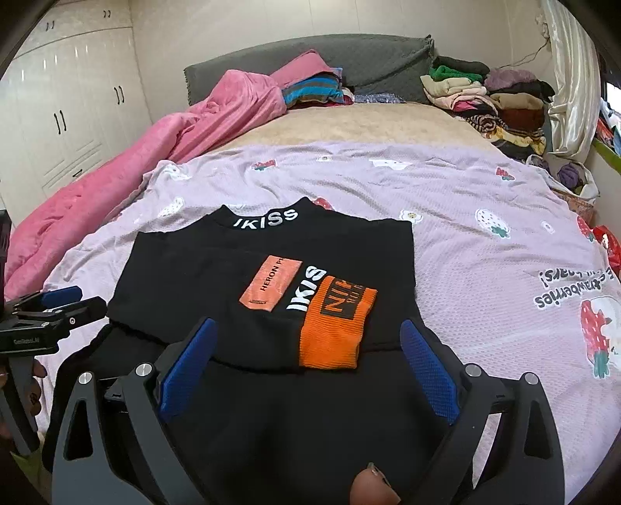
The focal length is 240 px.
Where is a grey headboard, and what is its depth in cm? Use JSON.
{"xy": [330, 54], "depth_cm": 136.8}
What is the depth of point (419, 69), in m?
1.283
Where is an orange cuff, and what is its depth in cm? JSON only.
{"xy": [336, 330], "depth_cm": 18.9}
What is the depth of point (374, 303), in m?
0.213
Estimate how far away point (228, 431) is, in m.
0.138
